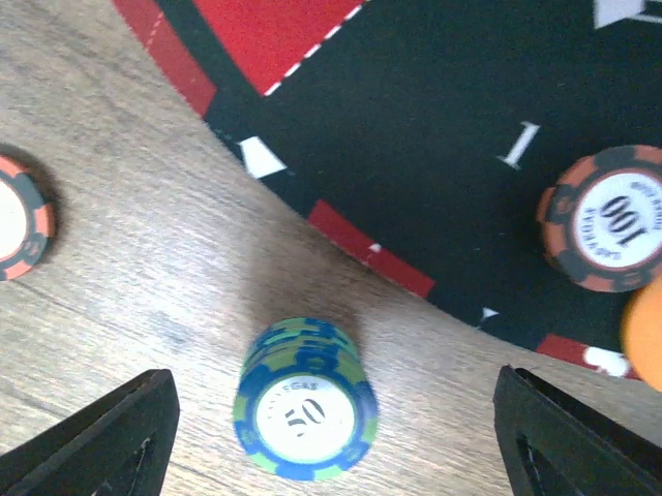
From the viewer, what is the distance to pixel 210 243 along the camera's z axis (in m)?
0.127

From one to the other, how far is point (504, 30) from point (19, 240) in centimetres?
15.4

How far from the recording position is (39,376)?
13.8cm

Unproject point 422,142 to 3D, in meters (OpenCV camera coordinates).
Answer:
(0.027, -0.031, 0.117)

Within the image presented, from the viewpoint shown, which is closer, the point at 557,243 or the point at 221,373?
the point at 557,243

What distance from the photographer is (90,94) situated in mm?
119

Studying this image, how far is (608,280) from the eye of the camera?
11.0 centimetres

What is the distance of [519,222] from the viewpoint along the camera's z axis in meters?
0.121

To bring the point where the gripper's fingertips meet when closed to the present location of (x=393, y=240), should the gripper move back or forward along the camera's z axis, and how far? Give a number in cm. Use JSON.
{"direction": "forward", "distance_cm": 2.8}

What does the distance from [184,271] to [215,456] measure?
2.70 inches

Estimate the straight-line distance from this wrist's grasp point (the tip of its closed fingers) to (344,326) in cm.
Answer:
3.8

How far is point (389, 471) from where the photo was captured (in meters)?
0.143

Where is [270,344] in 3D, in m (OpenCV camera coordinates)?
(-0.017, 0.028, 0.117)

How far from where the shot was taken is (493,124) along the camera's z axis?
116mm

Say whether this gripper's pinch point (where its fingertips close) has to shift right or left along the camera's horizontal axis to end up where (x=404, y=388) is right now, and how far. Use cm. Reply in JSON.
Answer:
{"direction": "right", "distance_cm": 2.4}

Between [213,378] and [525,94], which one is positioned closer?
[525,94]

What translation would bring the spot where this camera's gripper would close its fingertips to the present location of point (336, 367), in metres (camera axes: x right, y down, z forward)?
(0.000, -0.003, 0.010)

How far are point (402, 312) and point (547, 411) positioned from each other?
0.061m

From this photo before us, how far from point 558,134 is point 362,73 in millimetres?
59

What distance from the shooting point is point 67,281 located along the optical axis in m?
0.130

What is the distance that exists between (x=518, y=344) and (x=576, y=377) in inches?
1.01

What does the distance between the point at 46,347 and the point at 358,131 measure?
0.413ft

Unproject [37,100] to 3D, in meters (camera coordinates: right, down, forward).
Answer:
(-0.087, -0.044, 0.119)

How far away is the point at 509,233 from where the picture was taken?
0.122 metres
